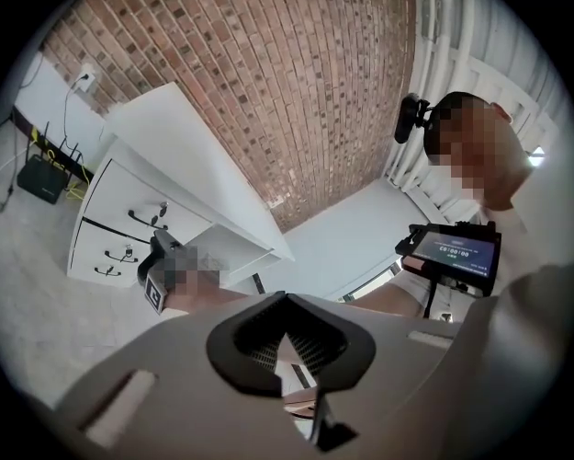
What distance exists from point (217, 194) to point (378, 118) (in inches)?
63.34

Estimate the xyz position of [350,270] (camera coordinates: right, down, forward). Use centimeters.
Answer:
(86.7, 56.4, 176.8)

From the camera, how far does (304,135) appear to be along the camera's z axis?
0.911m

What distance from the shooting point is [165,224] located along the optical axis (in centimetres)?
30.9

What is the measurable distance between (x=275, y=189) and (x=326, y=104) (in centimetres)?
81.1

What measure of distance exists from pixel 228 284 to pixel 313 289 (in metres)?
1.138

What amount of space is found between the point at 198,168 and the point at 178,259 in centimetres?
22.0

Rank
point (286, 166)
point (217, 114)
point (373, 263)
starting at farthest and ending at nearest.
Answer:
point (373, 263) > point (286, 166) > point (217, 114)

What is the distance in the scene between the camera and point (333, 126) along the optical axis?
925 millimetres

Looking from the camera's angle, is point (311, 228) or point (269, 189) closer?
point (269, 189)

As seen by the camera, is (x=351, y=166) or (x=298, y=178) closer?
(x=298, y=178)

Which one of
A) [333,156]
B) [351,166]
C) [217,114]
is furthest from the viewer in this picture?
[351,166]

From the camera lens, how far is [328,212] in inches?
83.03

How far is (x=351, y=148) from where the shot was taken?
121.3 centimetres

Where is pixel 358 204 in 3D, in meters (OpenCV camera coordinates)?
(1.133, -0.396, 2.028)

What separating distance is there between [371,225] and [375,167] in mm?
857

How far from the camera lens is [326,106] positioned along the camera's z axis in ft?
2.479

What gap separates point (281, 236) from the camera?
116.3 cm

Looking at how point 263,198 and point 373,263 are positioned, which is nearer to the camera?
point 263,198

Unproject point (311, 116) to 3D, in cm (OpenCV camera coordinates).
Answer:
(17.4, -78.9, 79.1)

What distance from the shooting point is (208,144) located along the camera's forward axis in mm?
467

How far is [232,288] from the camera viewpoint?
4.556ft

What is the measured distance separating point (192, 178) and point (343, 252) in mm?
1954
